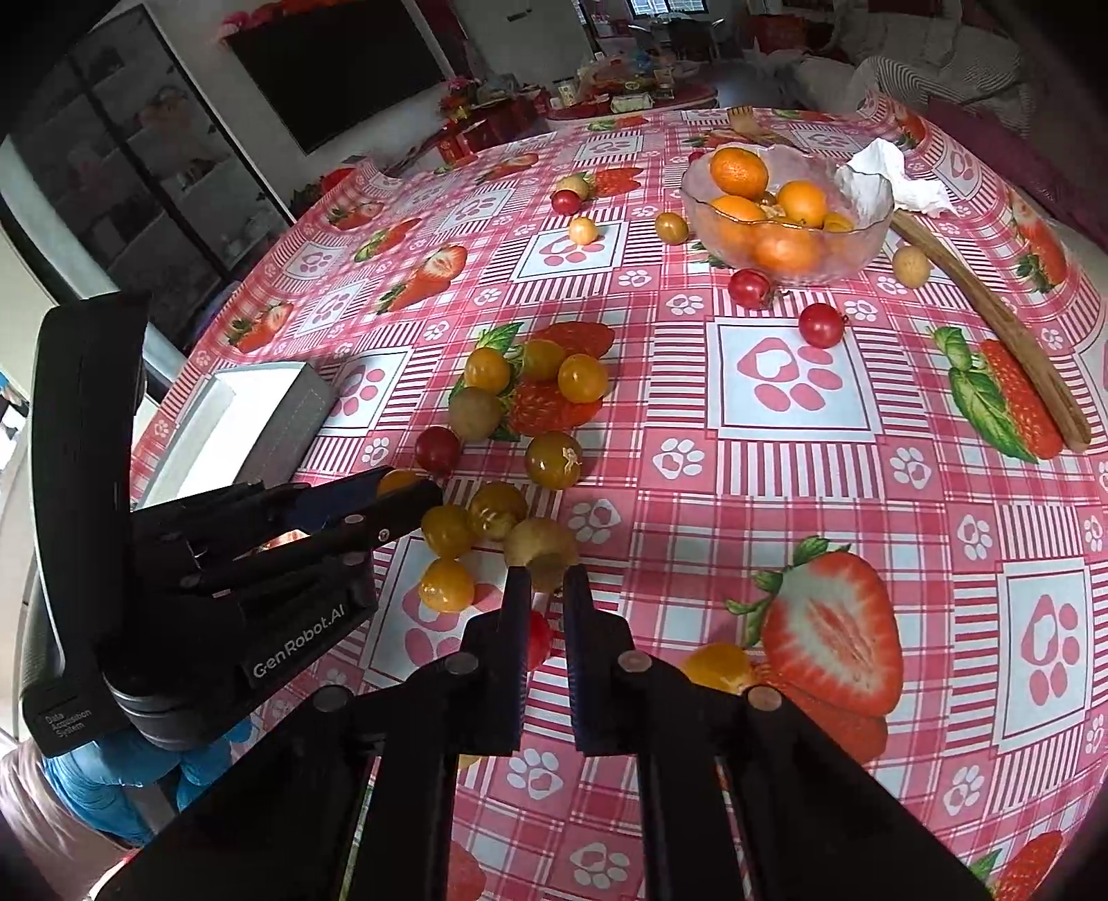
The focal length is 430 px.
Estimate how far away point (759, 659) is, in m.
0.112
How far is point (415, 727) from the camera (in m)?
0.060
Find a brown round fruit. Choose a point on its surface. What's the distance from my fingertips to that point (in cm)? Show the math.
Where the fingertips would meet: pixel (546, 591), depth ≈ 12.9 cm
Brown round fruit: pixel (555, 455), depth ≈ 15.5 cm
Forward = object depth - fingertip depth = 15.5 - 12.9 = 2.6 cm
Right of the fingertips ≈ 0.3 cm
Down from the fingertips ≈ -4.3 cm
Total distance = √(forward² + right² + down²) = √(2.6² + 0.3² + (-4.3)²) = 5.0 cm
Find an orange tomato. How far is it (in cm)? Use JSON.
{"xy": [740, 173], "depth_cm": 18.0}
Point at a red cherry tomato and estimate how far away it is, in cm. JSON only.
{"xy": [821, 324], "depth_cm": 14.7}
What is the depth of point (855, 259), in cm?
14.4
